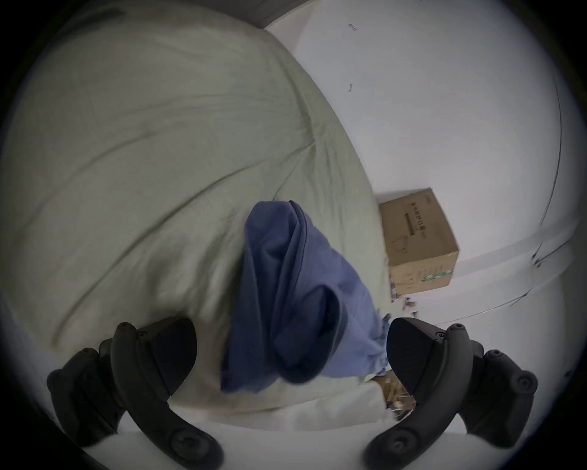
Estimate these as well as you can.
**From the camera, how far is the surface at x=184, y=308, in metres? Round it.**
Approximately 0.08 m

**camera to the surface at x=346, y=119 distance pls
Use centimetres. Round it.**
Approximately 89 cm

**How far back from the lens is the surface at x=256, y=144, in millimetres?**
Approximately 162 mm

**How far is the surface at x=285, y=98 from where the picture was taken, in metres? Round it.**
Approximately 0.26 m

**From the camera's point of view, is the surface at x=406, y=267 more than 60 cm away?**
Yes

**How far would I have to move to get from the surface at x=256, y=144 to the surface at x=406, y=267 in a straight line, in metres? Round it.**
Approximately 1.13 m

